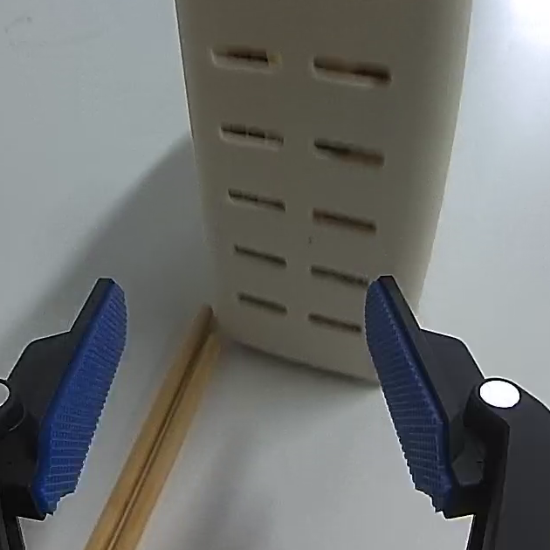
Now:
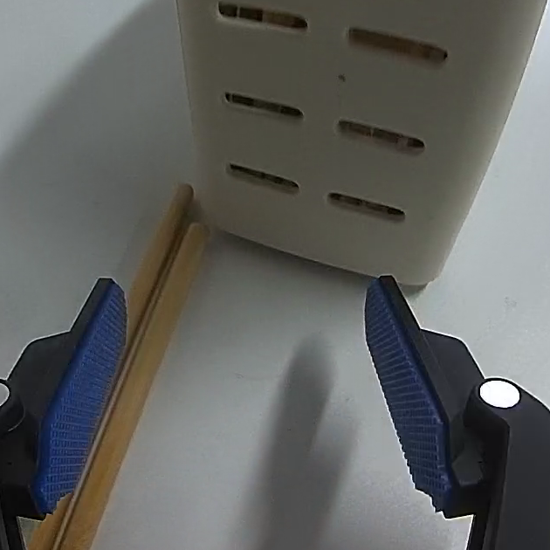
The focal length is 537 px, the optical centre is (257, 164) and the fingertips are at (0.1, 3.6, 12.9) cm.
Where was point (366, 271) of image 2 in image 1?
[347, 378]
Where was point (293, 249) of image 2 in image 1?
[291, 361]
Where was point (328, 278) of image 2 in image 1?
[322, 380]
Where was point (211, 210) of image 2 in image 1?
[226, 323]
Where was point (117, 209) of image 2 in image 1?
[150, 329]
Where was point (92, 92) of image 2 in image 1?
[131, 228]
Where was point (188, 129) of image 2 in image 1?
[206, 252]
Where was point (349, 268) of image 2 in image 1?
[335, 376]
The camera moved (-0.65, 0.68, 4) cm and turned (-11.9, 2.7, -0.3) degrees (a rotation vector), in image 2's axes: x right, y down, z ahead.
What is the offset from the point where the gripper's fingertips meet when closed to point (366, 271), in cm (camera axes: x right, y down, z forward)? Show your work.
In image 1: (347, 378)
Lens distortion: too large to triangulate
Estimated depth ≈ 13.5 cm
Right of the camera = (x - centre x) * depth / focal length = (366 - 257) * 13.5 / 537 = 2.7 cm
Down from the camera = (y - centre y) * depth / focal length = (271 - 164) * 13.5 / 537 = 2.7 cm
Offset = (right, down, depth) - fingertips = (2.7, 2.7, 13.5) - (0.1, 3.6, 12.9) = (2.6, -0.9, 0.6) cm
If I closed now, would that point be between the fingertips? maybe
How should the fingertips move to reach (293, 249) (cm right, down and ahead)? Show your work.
In image 1: (291, 361)
Lens distortion: small
Corrected for the turn = (291, 361) rotated by (11.9, -2.7, 0.3) degrees = (264, 242)
Shift in x = 264 - 293 = -29 px
Pixels from centre = 264 - 257 = 7 px
Depth = (focal length * move right - pixels from centre * move ahead) / shift = (537 * (-0.65) - 7 * 4) / (-29) = (-349.05 - 28) / (-29) = -377.05 / (-29) = 13.0 cm
Right of the camera = (x - centre x) * depth / focal length = (293 - 257) * 13.0 / 537 = 0.9 cm
Down from the camera = (y - centre y) * depth / focal length = (249 - 164) * 13.0 / 537 = 2.1 cm
Offset = (right, down, depth) - fingertips = (0.9, 2.1, 13.0) - (0.1, 3.6, 12.9) = (0.8, -1.5, 0.1) cm
If I closed now, would that point be between the fingertips? maybe
